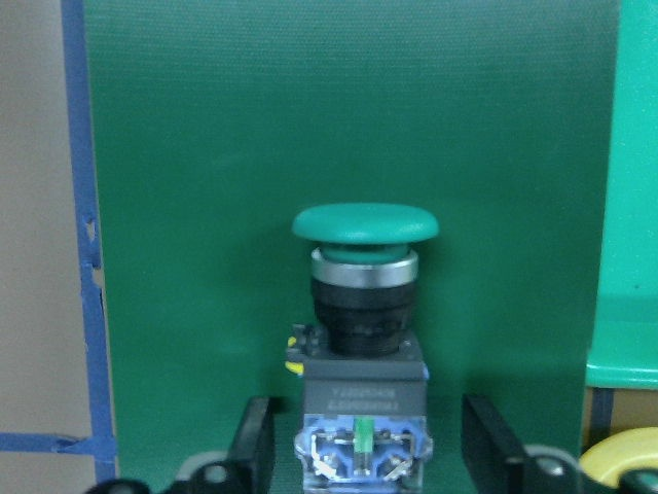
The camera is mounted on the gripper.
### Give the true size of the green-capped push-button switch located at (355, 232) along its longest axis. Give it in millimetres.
41 millimetres

